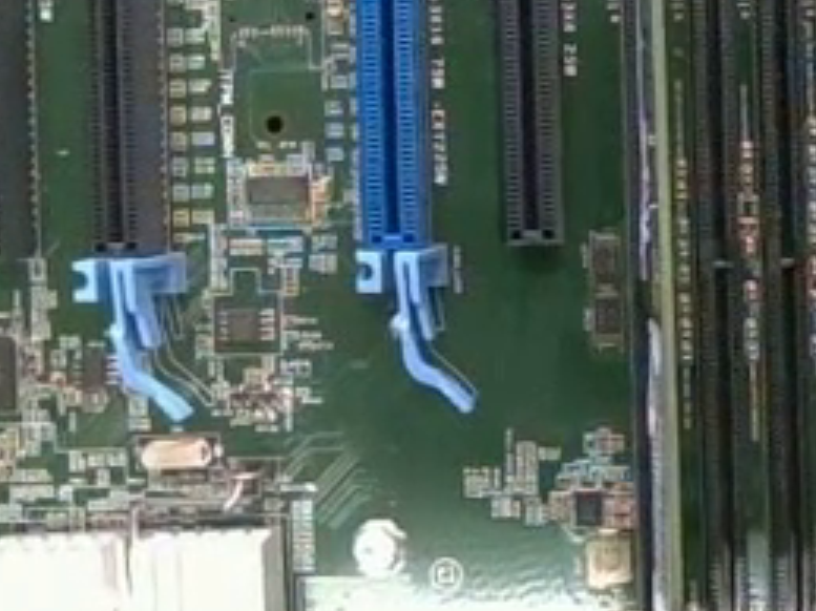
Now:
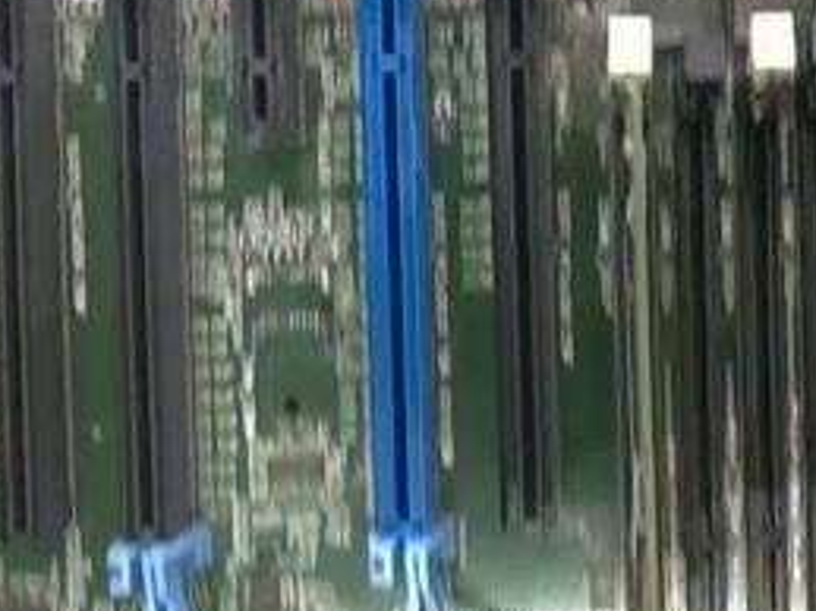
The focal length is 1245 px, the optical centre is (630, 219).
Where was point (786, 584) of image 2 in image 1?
[805, 311]
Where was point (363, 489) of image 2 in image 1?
[351, 212]
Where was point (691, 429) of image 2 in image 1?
[703, 145]
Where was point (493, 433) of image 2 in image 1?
[490, 150]
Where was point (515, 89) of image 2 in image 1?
out of view
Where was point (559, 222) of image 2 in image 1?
out of view
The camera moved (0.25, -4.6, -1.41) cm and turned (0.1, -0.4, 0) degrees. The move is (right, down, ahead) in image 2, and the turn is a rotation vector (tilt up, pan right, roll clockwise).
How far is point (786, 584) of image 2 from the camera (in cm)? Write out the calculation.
Same point in image 1: (805, 311)
Lens distortion: small
Corrected for the turn = (805, 311) rotated by (-0.1, 0.4, 0) degrees = (814, 313)
Parallax in y = 313 - 584 = -271 px
Pixels from centre = 313 - 219 = 94 px
Depth = (focal length * move down - pixels from centre * move ahead) / parallax = (1245 * (-4.6) - 94 * (-1.41)) / (-271) = (-5727 - (-132.54)) / (-271) = -5594.46 / (-271) = 20.6 cm
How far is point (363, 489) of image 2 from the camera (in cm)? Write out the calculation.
Same point in image 1: (351, 212)
Lens distortion: small
Corrected for the turn = (351, 212) rotated by (-0.1, 0.4, 0) degrees = (360, 214)
Parallax in y = 214 - 489 = -275 px
Pixels from centre = 214 - 219 = -5 px
Depth = (focal length * move down - pixels from centre * move ahead) / parallax = (1245 * (-4.6) - (-5) * (-1.41)) / (-275) = (-5727 - 7.05) / (-275) = -5734.05 / (-275) = 20.9 cm
